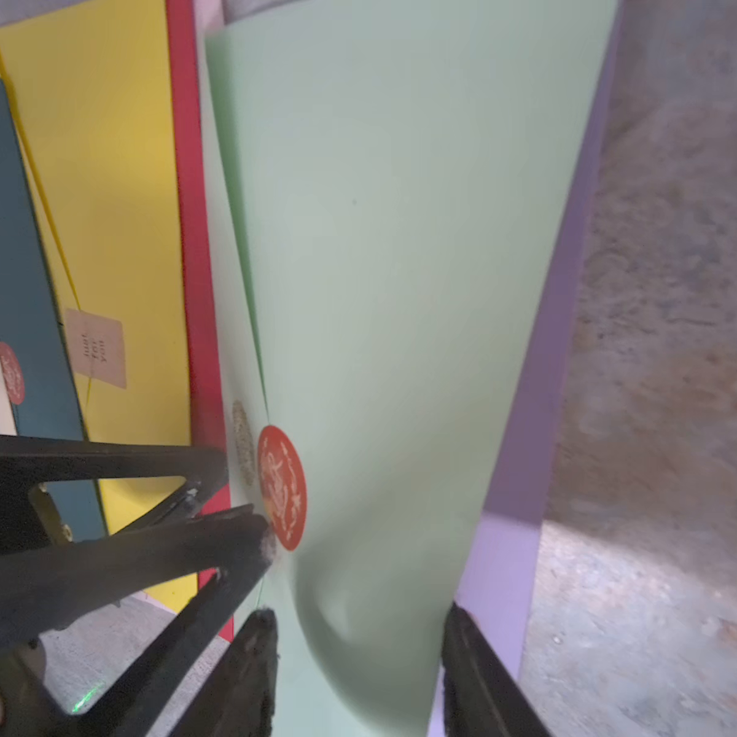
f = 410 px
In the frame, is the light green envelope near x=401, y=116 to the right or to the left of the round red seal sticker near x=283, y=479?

right

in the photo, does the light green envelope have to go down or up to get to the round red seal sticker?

down

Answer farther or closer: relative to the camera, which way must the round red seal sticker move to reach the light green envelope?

closer

